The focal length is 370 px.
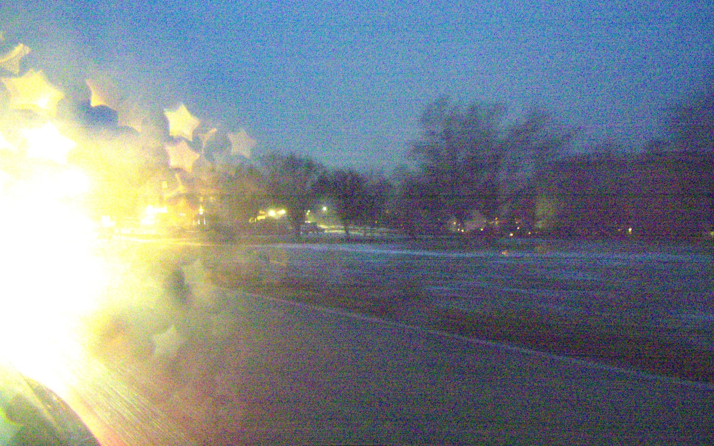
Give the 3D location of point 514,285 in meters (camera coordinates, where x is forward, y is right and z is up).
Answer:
(7.83, 3.45, -1.32)

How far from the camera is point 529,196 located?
21931 mm

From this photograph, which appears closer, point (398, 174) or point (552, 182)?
point (552, 182)

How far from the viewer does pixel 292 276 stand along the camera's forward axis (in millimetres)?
10154

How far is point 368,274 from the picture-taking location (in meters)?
10.0

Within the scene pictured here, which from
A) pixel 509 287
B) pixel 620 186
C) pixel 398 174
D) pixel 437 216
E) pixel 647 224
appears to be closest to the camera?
pixel 509 287

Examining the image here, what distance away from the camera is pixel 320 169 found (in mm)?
40115

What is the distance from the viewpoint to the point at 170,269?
12.6 m

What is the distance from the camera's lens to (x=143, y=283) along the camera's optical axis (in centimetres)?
985

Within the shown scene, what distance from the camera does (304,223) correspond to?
124ft

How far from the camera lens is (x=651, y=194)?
65.7 meters

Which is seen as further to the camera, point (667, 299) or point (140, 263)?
point (140, 263)

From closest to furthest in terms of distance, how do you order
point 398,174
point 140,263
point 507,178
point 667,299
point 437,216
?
1. point 667,299
2. point 140,263
3. point 507,178
4. point 398,174
5. point 437,216

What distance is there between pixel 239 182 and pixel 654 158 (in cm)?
7047

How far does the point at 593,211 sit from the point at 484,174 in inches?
1960

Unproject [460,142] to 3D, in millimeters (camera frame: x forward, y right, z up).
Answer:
(21554, 6364, 4501)

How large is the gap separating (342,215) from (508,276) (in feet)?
131

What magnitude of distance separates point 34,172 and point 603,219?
97448 millimetres

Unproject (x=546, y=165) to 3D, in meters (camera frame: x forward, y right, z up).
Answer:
(21.81, 11.45, 3.20)

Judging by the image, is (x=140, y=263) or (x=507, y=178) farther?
(x=507, y=178)

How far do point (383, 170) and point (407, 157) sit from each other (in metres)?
9.61

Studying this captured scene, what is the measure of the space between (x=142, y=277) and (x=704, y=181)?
31558 mm

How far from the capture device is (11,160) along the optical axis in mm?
60454
